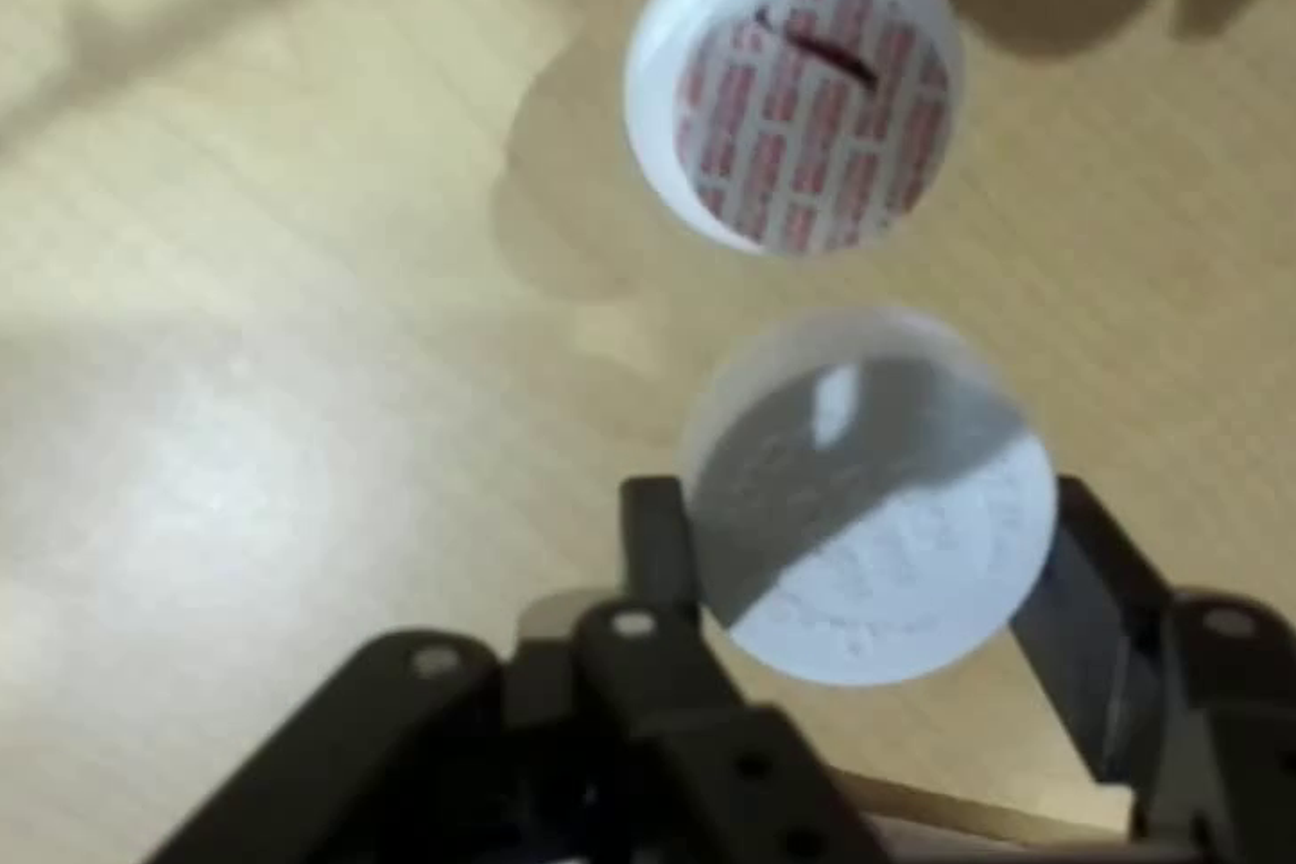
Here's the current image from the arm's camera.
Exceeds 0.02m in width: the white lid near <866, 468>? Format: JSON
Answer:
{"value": true}
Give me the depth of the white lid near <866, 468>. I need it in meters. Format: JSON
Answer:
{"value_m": 0.150}
